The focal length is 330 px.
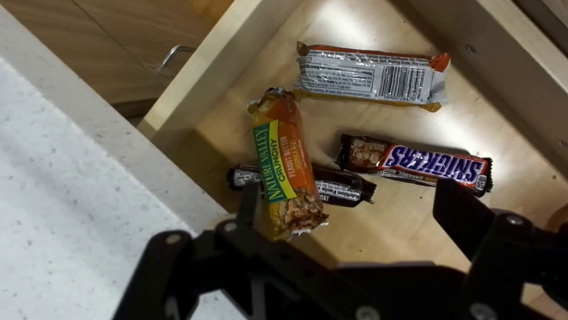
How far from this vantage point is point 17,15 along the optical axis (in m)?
0.25

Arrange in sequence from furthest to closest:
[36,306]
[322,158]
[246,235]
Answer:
1. [322,158]
2. [36,306]
3. [246,235]

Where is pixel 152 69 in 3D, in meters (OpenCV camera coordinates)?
(-0.147, -0.100, 0.358)

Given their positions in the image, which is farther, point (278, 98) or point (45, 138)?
point (278, 98)

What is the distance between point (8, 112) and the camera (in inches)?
6.24

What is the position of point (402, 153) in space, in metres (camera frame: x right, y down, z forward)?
(0.094, -0.006, 0.264)

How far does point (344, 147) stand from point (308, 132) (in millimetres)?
38

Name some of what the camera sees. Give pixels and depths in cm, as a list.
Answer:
- glossy orange Nature Valley bar (286, 155): 24.0 cm

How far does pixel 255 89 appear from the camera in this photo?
29.8cm

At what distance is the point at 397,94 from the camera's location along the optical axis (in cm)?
26.0

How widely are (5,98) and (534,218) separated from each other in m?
0.38

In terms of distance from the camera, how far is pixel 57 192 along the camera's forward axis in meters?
0.17

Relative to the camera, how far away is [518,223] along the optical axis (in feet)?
0.38

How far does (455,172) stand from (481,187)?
0.02 m

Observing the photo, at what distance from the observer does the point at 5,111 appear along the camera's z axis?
15.8 centimetres

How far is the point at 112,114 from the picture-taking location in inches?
7.29

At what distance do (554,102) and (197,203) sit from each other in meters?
0.22

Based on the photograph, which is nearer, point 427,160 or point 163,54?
point 427,160
